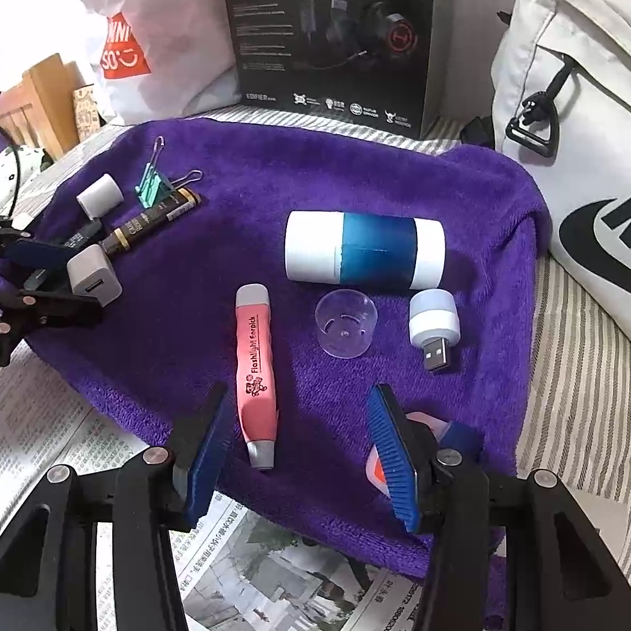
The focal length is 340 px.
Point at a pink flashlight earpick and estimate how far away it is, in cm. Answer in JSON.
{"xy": [256, 371], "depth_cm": 13.9}
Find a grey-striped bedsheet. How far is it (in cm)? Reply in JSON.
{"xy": [587, 388], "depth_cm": 13.2}
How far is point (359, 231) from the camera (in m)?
0.150
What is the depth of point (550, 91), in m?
0.122
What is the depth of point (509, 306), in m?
0.134
